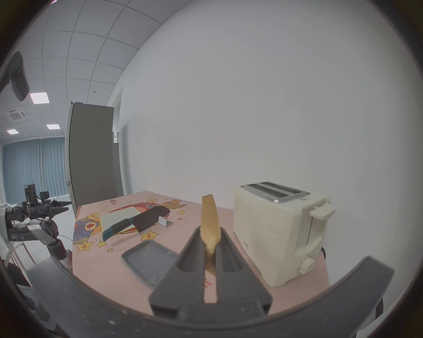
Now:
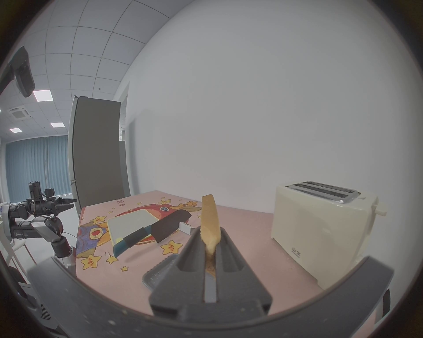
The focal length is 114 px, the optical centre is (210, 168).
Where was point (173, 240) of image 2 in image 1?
[152, 230]
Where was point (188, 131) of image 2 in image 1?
[172, 136]
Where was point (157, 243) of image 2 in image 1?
[139, 233]
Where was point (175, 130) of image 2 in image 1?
[161, 135]
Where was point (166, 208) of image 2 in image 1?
[151, 206]
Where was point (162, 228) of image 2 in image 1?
[144, 221]
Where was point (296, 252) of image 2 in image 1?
[245, 244]
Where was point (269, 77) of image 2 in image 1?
[241, 86]
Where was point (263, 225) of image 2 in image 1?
[231, 221]
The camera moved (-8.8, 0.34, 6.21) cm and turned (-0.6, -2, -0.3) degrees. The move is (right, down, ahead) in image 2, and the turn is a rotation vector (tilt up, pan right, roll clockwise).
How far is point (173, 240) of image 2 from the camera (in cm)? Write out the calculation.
Match in image 1: (152, 230)
Lens distortion: too large to triangulate
Depth by eye ~ 30.2 cm
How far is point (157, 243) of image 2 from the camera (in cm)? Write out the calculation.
Match in image 1: (139, 233)
Lens distortion: too large to triangulate
Depth by eye ~ 28.1 cm
